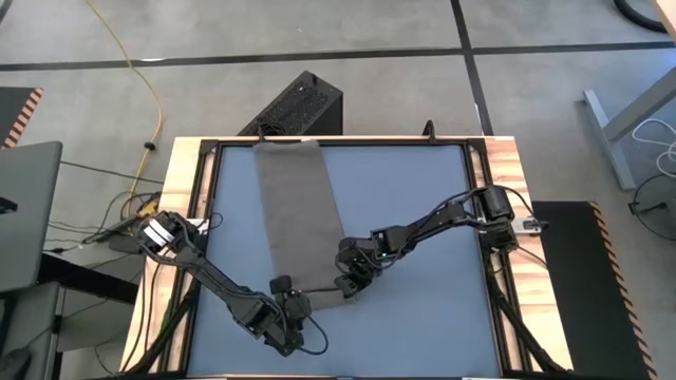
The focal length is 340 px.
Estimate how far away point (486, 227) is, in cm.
70.0
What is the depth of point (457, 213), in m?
0.70
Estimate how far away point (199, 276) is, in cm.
66.2
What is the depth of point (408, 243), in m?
0.79
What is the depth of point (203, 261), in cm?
66.3
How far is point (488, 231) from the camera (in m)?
0.91
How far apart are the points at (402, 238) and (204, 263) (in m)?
0.44
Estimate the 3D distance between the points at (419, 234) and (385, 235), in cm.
10.2
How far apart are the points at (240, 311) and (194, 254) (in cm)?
16.3
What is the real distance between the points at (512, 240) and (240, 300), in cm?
69.5
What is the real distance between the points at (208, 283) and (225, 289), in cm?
3.9
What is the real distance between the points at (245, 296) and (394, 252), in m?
0.36
